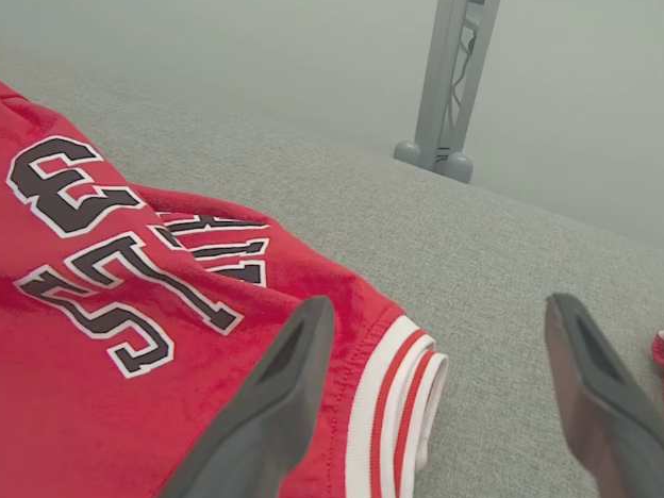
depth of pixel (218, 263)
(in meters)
0.229 m or so.
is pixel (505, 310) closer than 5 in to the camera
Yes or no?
No
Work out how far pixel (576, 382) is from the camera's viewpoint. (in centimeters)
8.0 cm or so.
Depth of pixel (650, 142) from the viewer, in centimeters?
About 61.4 cm from the camera.
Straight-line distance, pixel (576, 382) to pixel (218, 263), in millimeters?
Estimated: 172 mm.
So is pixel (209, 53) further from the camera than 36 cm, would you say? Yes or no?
Yes
